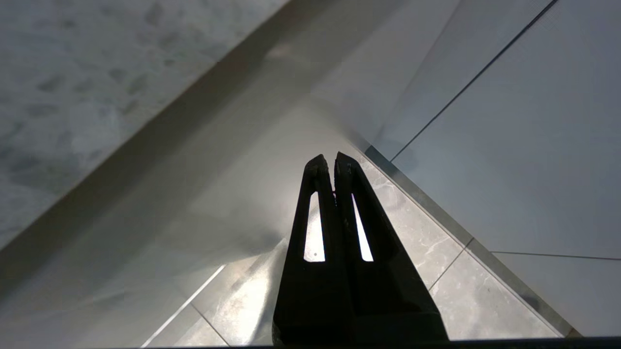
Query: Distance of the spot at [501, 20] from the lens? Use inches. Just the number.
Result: 11.4
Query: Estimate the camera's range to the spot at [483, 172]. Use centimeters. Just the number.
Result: 50.8
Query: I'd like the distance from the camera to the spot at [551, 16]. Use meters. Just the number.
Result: 0.258
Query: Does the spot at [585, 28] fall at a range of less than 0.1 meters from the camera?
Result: no
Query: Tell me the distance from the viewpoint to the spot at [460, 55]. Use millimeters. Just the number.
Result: 354
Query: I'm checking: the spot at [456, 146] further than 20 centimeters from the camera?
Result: yes
